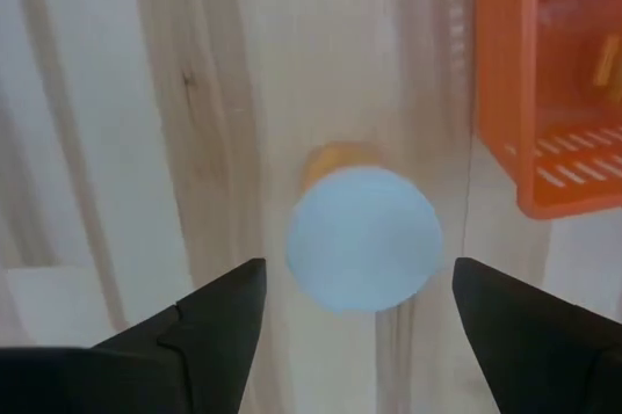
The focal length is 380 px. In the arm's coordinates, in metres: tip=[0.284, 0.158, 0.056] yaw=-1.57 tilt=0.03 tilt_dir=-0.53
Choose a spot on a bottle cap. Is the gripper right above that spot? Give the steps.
Bottle cap: at (363, 238)
Where the gripper would land: (361, 270)
Offset right in the picture ≈ 0.000 m
Offset up in the picture ≈ 0.011 m
Picture right, in the arm's axes = (cos(yaw), sin(yaw)) = (cos(-1.57), sin(-1.57)) = (0.001, -1.000)
Picture up, in the arm's axes = (-sin(yaw), cos(yaw)) = (1.000, 0.001)
Move = offset right · picture right + offset up · picture up = 0.000 · (0.001, -1.000) + 0.011 · (1.000, 0.001) = (0.011, 0.000) m
Goal = tip + move = (0.284, 0.158) + (0.011, 0.000) = (0.295, 0.158) m
Distance to move = √(0.011² + 0.000²) = 0.011 m
Lined up (within 0.02 m)? 0.011 < 0.02, so yes
